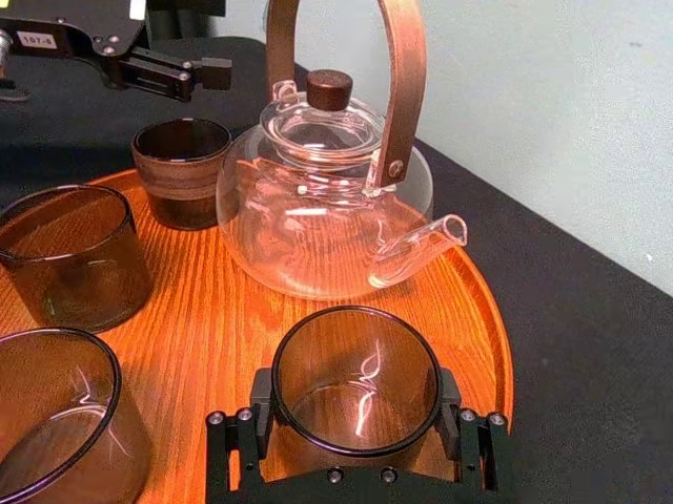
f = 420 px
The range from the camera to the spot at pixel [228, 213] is 258 mm.
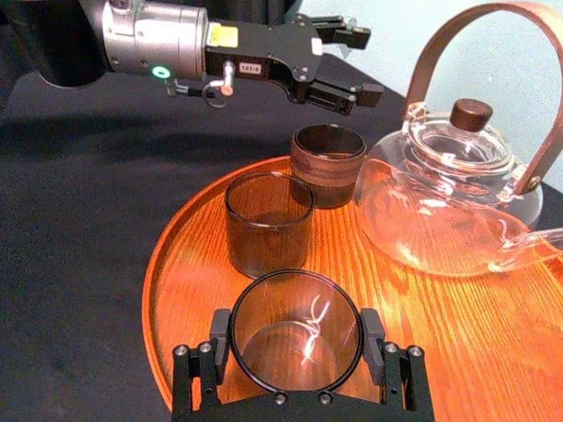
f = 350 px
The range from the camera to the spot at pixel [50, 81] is 298 mm.
